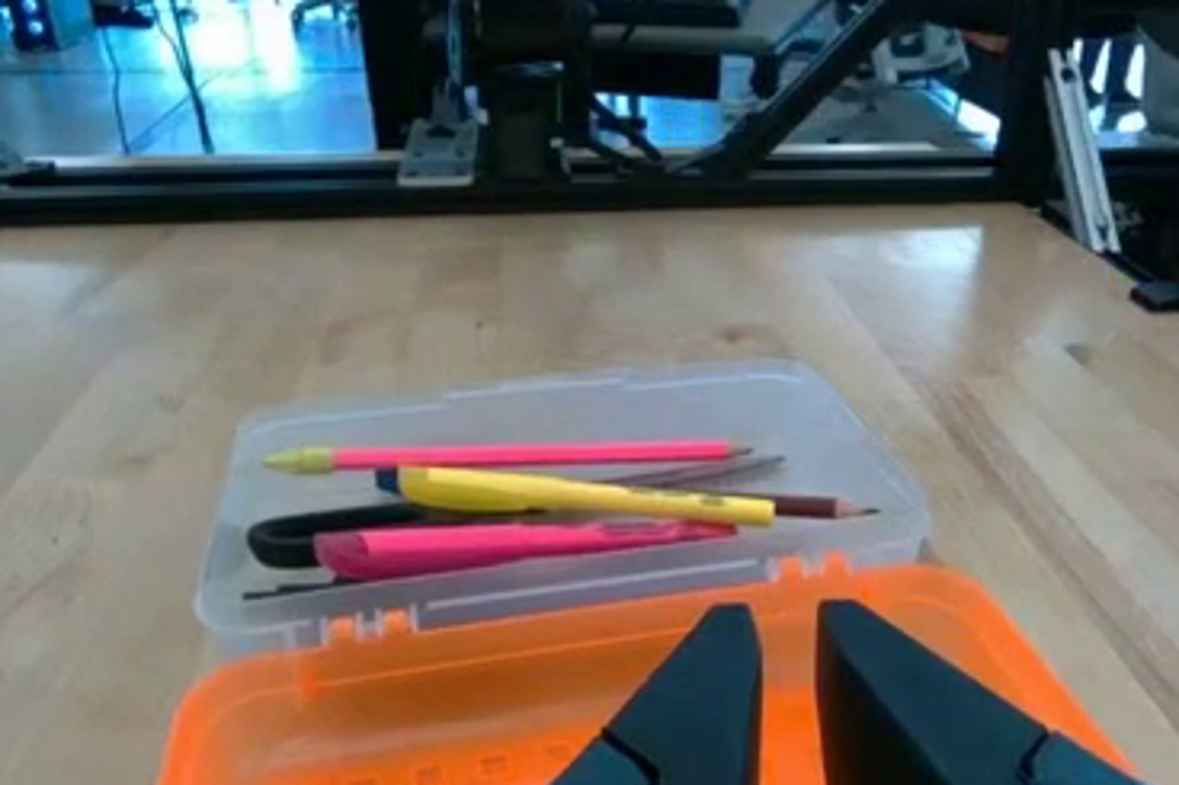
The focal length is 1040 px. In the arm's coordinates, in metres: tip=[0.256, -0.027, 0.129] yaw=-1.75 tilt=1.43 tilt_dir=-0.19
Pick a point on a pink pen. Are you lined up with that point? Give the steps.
Pink pen: at (507, 546)
Where the gripper would land if it went straight down: below the picture
Offset right in the picture ≈ -0.063 m
Offset up in the picture ≈ 0.195 m
Picture right, in the arm's axes = (cos(yaw), sin(yaw)) = (cos(-1.75), sin(-1.75)) = (-0.178, -0.984)
Picture up, in the arm's axes = (-sin(yaw), cos(yaw)) = (0.984, -0.178)
Move = offset right × picture right + offset up × picture up = -0.063 × (-0.178, -0.984) + 0.195 × (0.984, -0.178) = (0.203, 0.027) m
New position = tip + move = (0.256, -0.027) + (0.203, 0.027) = (0.459, 0.000) m
Distance to move = √(0.203² + 0.027²) = 0.205 m
Lined up (within 0.02 m)? 0.205 ≥ 0.02, so no
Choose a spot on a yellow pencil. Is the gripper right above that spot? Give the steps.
Yellow pencil: at (578, 495)
Where the gripper would land if it went straight down: below the picture
Offset right in the picture ≈ -0.043 m
Offset up in the picture ≈ 0.228 m
Picture right, in the arm's axes = (cos(yaw), sin(yaw)) = (cos(-1.75), sin(-1.75)) = (-0.178, -0.984)
Picture up, in the arm's axes = (-sin(yaw), cos(yaw)) = (0.984, -0.178)
Move = offset right × picture right + offset up × picture up = -0.043 × (-0.178, -0.984) + 0.228 × (0.984, -0.178) = (0.232, 0.002) m
New position = tip + move = (0.256, -0.027) + (0.232, 0.002) = (0.488, -0.025) m
Distance to move = √(0.232² + 0.002²) = 0.232 m
Lined up (within 0.02 m)? 0.232 ≥ 0.02, so no
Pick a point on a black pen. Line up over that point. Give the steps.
Black pen: at (270, 543)
Where the gripper would land if it went straight down: below the picture
Offset right in the picture ≈ -0.142 m
Offset up in the picture ≈ 0.200 m
Picture right, in the arm's axes = (cos(yaw), sin(yaw)) = (cos(-1.75), sin(-1.75)) = (-0.178, -0.984)
Picture up, in the arm's axes = (-sin(yaw), cos(yaw)) = (0.984, -0.178)
Move = offset right × picture right + offset up × picture up = -0.142 × (-0.178, -0.984) + 0.200 × (0.984, -0.178) = (0.222, 0.104) m
New position = tip + move = (0.256, -0.027) + (0.222, 0.104) = (0.478, 0.077) m
Distance to move = √(0.222² + 0.104²) = 0.245 m
Already lined up (within 0.02 m)? 0.245 ≥ 0.02, so no
